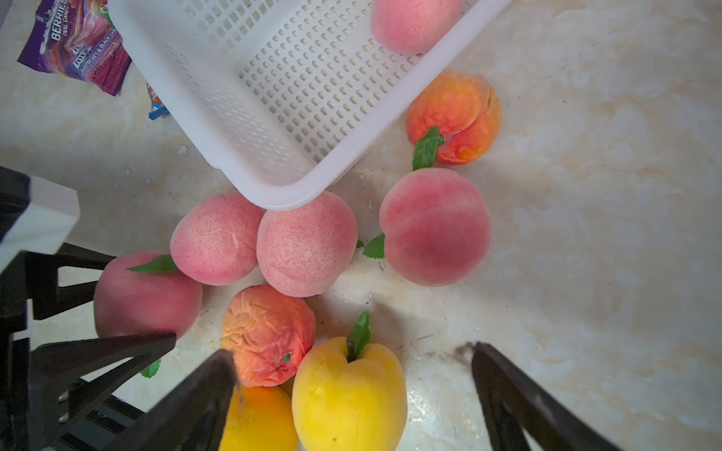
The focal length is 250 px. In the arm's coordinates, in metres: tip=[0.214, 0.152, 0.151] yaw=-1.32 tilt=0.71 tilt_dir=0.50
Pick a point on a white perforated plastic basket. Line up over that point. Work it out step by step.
White perforated plastic basket: pixel (281, 199)
Going straight down, the gripper lands at: (386, 313)
Error right in the picture ≈ -0.054 m
Error up in the picture ≈ 0.073 m
Picture right, in the arm's axes = (cos(yaw), sin(yaw)) = (cos(-1.32), sin(-1.32)) = (0.248, -0.969)
Picture up, in the arm's axes = (-sin(yaw), cos(yaw)) = (0.969, 0.248)
Move = error right × picture right + error up × picture up = -0.054 × (0.248, -0.969) + 0.073 × (0.969, 0.248) = (0.057, 0.070) m
Target = tip + move = (0.214, 0.152) + (0.057, 0.070) = (0.271, 0.222) m
Length of the move = √(0.057² + 0.070²) = 0.090 m
Lined up to begin with (within 0.02 m)? 0.090 ≥ 0.02, so no
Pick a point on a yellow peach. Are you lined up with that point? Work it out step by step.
Yellow peach: pixel (349, 394)
Going straight down, the gripper lands at: (386, 313)
Error right in the picture ≈ -0.018 m
Error up in the picture ≈ -0.039 m
Picture right, in the arm's axes = (cos(yaw), sin(yaw)) = (cos(-1.32), sin(-1.32)) = (0.248, -0.969)
Picture up, in the arm's axes = (-sin(yaw), cos(yaw)) = (0.969, 0.248)
Move = error right × picture right + error up × picture up = -0.018 × (0.248, -0.969) + (-0.039) × (0.969, 0.248) = (-0.042, 0.008) m
Target = tip + move = (0.214, 0.152) + (-0.042, 0.008) = (0.172, 0.160) m
Length of the move = √((-0.042)² + 0.008²) = 0.043 m
Lined up (within 0.02 m)? 0.043 ≥ 0.02, so no
